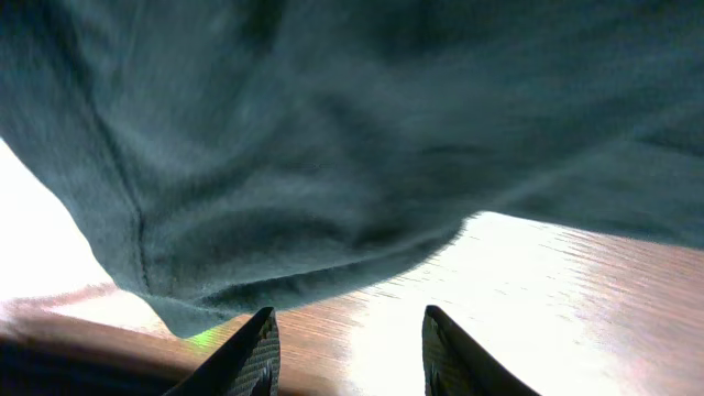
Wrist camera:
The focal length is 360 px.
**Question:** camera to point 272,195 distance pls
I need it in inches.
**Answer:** About 4.3 inches from the camera.

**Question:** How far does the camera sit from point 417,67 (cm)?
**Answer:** About 8.7 centimetres from the camera.

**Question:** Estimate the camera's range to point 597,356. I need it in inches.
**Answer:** About 6.7 inches.

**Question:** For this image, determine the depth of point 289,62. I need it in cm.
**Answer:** 9.0 centimetres or so.

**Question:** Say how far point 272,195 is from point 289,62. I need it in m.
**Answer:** They're about 0.040 metres apart.

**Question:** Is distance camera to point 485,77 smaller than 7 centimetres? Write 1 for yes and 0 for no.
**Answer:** 0

